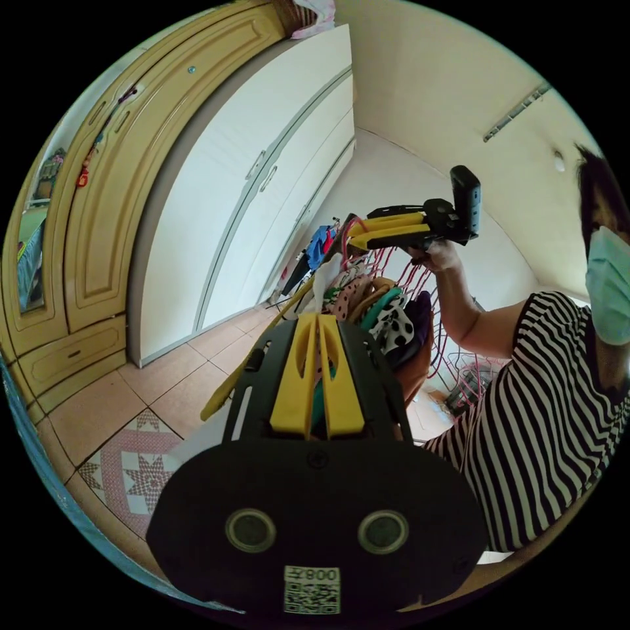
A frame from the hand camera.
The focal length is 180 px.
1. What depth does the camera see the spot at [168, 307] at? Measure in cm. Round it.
90 cm
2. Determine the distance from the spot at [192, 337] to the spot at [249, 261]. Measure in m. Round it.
0.85 m
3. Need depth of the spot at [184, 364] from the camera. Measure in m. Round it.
1.14 m
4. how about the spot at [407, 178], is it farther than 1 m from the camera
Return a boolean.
True
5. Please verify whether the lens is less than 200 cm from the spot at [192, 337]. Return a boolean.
True
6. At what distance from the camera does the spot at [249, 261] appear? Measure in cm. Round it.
158 cm
